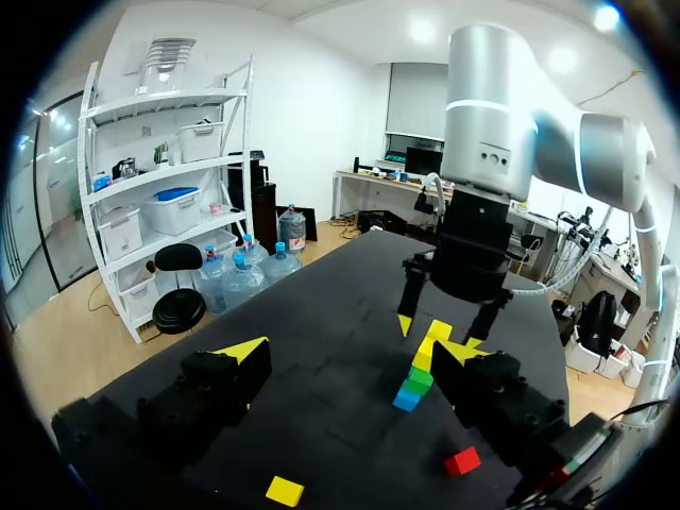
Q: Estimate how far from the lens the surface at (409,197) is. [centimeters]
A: Roughly 301.2 centimeters from the viewpoint.
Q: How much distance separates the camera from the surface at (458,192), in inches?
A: About 7.3 inches.
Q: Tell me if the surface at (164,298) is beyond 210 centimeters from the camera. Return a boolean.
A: false
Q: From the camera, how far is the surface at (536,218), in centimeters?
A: Maybe 185.6 centimeters.
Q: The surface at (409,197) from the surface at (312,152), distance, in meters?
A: Around 1.489 meters, point to point.
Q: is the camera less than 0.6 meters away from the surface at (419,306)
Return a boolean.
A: true
